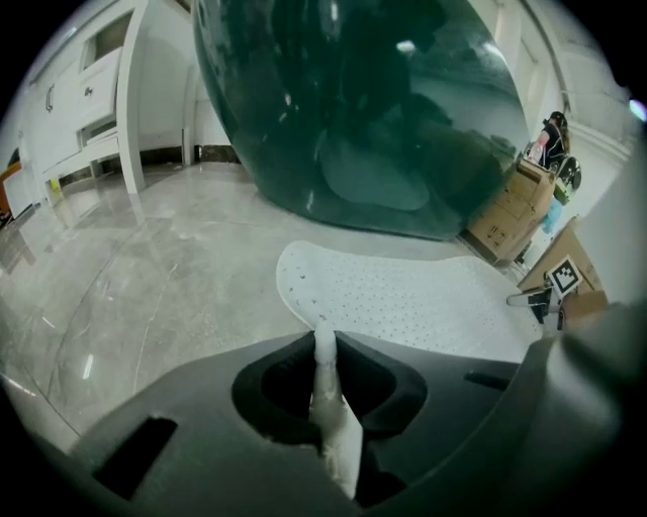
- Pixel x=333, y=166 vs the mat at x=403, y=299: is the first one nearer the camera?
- no
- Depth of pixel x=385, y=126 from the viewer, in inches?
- About 8.0 inches from the camera.
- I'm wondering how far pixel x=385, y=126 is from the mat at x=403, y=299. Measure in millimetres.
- I get 296 millimetres.
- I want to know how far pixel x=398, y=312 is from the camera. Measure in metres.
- It's roughly 0.202 metres from the lens.
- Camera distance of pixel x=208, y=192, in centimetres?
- Somewhere near 36.5 centimetres.
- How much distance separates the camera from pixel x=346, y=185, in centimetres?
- Estimated at 29.1 centimetres.
